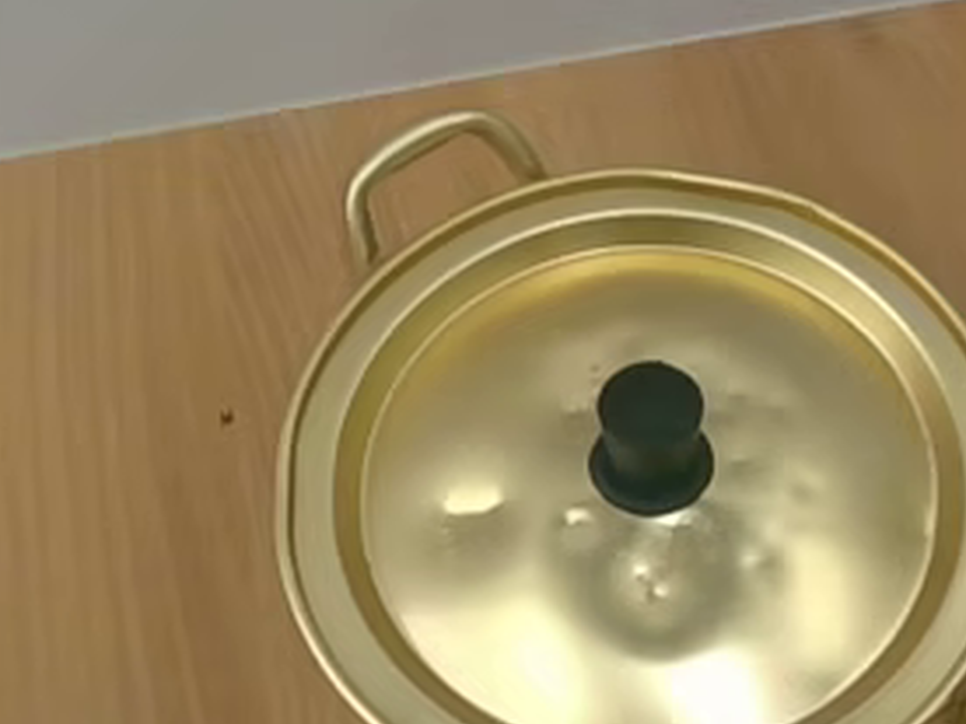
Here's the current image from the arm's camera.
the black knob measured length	35 mm
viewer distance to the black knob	289 mm
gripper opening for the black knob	23 mm
